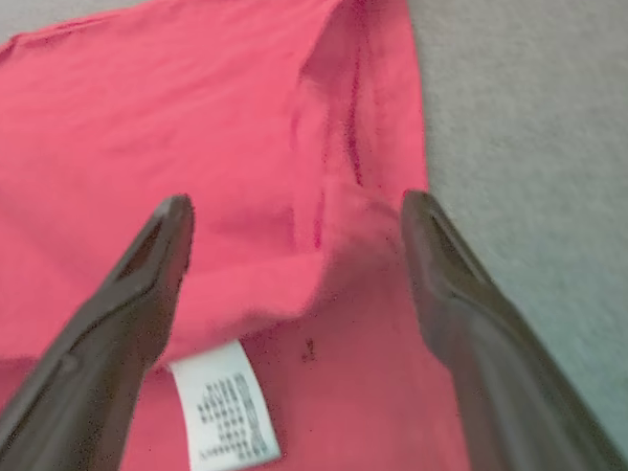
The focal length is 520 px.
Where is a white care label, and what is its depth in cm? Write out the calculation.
Pixel: (229, 433)
Edge pixels: (185, 422), (263, 397)
Size in pixels = sqrt((263 - 185)^2 + (422 - 397)^2) = 82 px
True size ≈ 2.3 cm
Distance = focal length * true size / size in pixels = 520 * 2.3 / 82 = 14.6 cm
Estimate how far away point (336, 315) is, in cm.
15.3
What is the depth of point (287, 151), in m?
0.179
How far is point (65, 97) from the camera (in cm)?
23.6
